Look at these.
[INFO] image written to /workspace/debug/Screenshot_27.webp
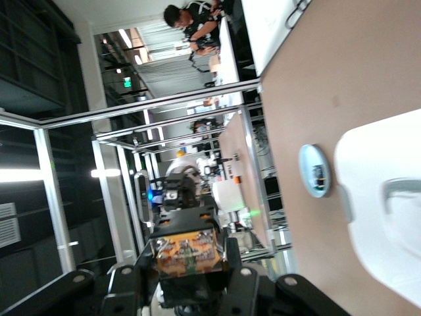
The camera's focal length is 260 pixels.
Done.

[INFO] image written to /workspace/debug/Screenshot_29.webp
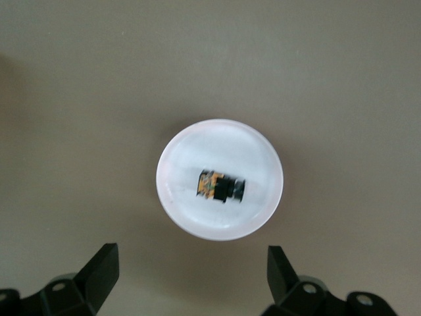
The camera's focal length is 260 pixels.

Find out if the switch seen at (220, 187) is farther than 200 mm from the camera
yes
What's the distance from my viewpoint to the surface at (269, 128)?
364 mm
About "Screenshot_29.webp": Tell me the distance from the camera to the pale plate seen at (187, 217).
400 mm
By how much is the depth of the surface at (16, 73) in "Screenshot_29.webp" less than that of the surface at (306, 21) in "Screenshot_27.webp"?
362 mm
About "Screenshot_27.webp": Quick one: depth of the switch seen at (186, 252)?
129 mm
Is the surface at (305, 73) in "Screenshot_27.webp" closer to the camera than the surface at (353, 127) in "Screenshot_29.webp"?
no
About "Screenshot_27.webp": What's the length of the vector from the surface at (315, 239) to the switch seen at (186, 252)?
1024 mm
